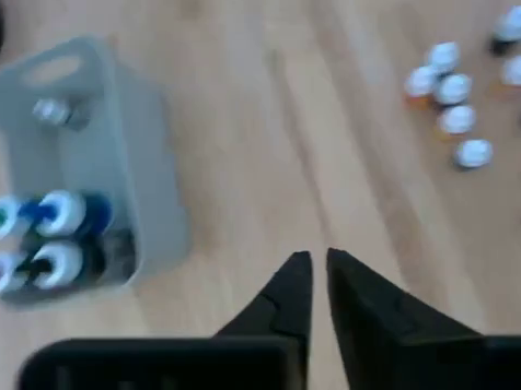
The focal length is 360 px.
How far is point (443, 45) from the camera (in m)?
0.23
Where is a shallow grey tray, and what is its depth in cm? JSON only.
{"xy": [105, 154], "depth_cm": 34.8}
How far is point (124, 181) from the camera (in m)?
0.34
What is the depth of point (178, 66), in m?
0.34
